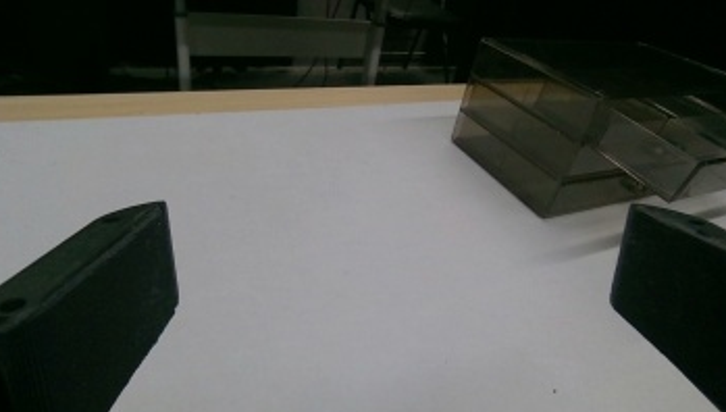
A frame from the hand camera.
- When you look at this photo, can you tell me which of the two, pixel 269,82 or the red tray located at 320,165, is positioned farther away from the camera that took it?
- not in view
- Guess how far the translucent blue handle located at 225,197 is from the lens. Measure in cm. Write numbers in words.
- not in view
